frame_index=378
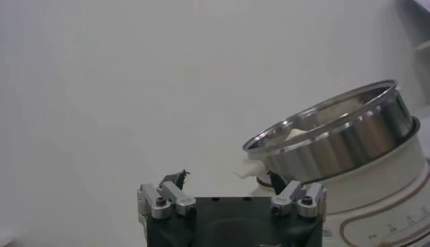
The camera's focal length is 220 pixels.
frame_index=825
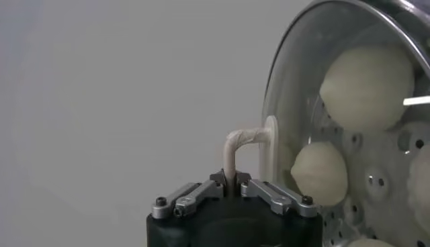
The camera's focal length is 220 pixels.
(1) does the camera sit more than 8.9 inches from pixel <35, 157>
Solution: Yes
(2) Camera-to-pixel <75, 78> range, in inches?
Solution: 18.9 inches
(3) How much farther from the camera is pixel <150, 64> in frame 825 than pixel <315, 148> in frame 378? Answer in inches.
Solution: 7.5 inches
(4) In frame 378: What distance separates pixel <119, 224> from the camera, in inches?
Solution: 24.9 inches
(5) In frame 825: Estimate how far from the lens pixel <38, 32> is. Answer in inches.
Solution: 19.1 inches
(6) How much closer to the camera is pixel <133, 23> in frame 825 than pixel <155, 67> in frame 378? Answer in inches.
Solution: 6.8 inches
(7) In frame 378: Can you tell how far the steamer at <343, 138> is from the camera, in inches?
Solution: 11.6 inches
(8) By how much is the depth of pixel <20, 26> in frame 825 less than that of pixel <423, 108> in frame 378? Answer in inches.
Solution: 15.1 inches
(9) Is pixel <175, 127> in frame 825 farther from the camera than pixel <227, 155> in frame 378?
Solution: No
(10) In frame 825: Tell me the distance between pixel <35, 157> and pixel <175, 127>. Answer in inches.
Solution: 11.6 inches
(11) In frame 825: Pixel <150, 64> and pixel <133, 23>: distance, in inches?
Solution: 4.2 inches
